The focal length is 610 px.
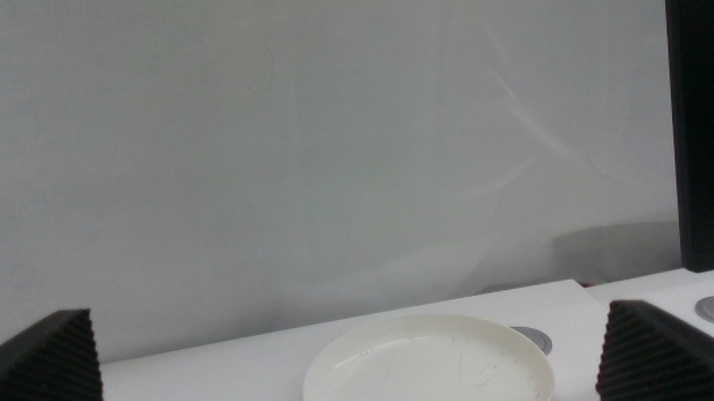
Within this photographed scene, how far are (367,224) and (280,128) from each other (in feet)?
0.448

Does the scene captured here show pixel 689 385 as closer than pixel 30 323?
Yes

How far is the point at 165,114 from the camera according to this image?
54.8 centimetres

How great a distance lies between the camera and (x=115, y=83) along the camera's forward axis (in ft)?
1.741

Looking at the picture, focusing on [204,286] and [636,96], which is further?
[636,96]

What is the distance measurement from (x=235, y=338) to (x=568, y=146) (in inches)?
16.08

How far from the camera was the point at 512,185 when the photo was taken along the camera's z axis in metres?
0.667

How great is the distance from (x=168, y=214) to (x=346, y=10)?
25.5 centimetres

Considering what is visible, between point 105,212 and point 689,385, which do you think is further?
point 105,212

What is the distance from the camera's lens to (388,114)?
0.603 meters

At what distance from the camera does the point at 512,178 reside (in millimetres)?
665

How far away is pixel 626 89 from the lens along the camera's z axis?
672 millimetres

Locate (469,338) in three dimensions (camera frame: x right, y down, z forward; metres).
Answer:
(0.097, 0.119, 0.539)

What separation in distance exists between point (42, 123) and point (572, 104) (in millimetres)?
525

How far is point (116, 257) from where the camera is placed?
574 millimetres

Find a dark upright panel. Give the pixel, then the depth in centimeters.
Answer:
(711, 104), 42.8 centimeters

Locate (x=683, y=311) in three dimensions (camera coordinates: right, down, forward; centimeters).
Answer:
(30.2, 10.2, 59.0)

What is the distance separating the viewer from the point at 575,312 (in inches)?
23.44
